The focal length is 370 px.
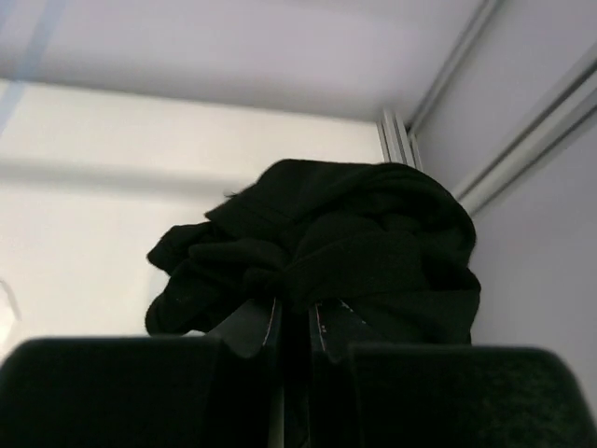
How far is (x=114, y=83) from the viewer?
71.1cm

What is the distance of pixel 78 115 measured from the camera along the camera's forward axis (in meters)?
0.66

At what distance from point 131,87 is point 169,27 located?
6.43 inches

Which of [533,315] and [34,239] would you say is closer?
[533,315]

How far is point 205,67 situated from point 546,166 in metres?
0.58

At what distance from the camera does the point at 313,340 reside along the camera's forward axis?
0.07m

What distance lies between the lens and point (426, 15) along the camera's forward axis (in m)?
0.61

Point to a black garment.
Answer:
(354, 234)

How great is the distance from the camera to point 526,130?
0.38 meters

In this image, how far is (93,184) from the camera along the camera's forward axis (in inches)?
23.49

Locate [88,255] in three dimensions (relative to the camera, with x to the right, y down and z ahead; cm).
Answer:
(-31.6, 4.0, 54.0)

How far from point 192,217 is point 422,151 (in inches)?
19.03

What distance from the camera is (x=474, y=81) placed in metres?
0.61

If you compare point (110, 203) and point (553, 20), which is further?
point (110, 203)

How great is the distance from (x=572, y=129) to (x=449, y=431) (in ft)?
1.40

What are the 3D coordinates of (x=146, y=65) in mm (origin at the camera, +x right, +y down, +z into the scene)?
(-287, -306, 679)

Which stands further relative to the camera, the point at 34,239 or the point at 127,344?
the point at 34,239

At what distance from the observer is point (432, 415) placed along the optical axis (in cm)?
3.0
